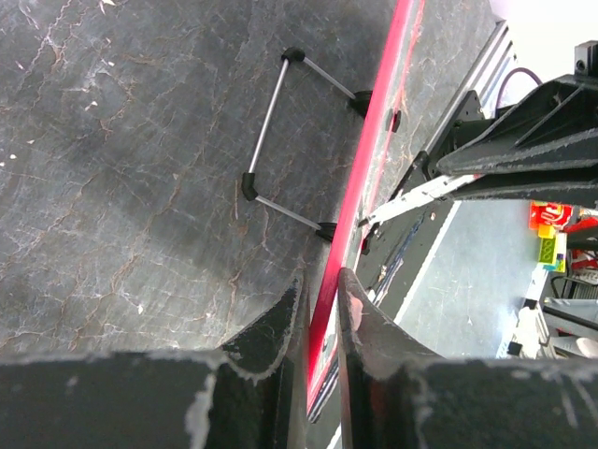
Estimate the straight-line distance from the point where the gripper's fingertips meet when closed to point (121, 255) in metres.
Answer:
0.209

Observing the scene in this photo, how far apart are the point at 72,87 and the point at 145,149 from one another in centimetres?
6.0

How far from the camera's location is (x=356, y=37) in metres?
0.459

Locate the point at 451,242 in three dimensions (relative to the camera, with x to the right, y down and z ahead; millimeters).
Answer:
(244, 29, 627)

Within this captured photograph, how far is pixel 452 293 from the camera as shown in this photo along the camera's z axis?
638 mm

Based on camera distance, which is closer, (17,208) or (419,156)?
(17,208)

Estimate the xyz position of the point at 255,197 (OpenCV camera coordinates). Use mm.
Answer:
(-39, -25, 378)

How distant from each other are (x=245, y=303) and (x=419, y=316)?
0.304 m

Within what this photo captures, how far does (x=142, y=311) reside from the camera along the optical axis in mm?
318

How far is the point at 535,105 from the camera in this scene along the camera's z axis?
21.5 centimetres

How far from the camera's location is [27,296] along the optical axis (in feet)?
0.886

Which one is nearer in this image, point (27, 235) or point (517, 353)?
point (27, 235)

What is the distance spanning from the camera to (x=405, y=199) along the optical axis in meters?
0.220

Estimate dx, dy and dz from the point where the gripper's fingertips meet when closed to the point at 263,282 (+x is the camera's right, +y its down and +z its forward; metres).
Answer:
(-0.043, 0.036, 0.242)

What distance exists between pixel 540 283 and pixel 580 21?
22.58 inches

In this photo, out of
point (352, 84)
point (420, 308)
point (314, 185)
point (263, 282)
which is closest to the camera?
point (263, 282)

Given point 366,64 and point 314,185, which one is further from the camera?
point 366,64

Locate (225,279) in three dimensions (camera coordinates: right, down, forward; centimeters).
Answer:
(-6.4, 4.8, 36.4)

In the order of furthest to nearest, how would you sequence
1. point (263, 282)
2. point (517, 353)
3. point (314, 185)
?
point (517, 353)
point (314, 185)
point (263, 282)

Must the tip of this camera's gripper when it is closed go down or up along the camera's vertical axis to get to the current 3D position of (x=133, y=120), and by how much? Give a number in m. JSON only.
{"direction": "up", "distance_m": 0.096}

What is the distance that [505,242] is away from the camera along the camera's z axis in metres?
0.773

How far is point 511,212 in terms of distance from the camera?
2.576 ft

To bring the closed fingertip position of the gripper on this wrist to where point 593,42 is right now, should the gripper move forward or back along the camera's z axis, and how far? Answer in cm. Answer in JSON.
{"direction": "forward", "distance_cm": 4.8}

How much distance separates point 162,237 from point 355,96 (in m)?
0.268

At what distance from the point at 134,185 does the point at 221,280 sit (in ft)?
0.357

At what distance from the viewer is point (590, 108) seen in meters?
0.193

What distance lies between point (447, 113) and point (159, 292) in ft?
1.599
